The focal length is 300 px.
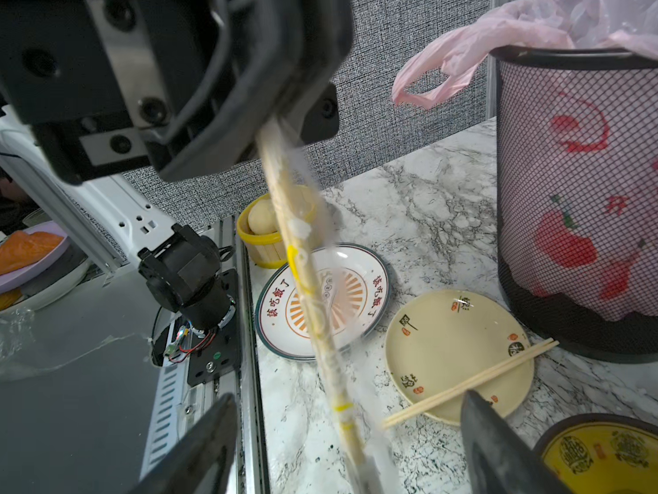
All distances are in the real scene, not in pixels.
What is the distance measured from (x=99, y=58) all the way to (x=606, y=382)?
1.361 feet

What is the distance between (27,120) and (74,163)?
0.017 meters

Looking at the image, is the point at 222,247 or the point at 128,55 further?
the point at 222,247

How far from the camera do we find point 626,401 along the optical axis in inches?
9.96

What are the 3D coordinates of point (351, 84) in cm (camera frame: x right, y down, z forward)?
(5.5, -35.3, 68.3)

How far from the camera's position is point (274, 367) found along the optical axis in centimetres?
39.9

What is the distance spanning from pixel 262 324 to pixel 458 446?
28.1 cm

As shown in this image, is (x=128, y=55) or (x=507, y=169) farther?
(x=507, y=169)

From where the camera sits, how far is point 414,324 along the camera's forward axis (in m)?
0.371

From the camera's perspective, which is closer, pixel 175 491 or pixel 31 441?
pixel 175 491

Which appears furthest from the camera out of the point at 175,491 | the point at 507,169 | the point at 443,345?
the point at 443,345

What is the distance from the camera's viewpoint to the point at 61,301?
26.98 inches

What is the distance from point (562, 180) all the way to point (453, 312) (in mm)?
201

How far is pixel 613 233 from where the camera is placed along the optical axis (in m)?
0.203

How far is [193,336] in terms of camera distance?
469 mm

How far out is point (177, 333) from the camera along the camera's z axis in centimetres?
49.1

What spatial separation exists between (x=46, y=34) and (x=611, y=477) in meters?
0.393

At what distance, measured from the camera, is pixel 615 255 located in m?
0.212

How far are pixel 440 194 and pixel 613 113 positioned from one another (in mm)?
418

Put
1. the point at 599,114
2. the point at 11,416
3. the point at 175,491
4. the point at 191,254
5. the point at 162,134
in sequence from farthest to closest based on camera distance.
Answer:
the point at 11,416
the point at 191,254
the point at 599,114
the point at 162,134
the point at 175,491

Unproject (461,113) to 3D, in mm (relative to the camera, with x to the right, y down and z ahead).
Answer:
(374, -349, 799)

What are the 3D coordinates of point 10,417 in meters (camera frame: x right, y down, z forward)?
(-0.466, 0.234, 0.474)

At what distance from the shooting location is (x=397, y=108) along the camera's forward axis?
0.739 metres
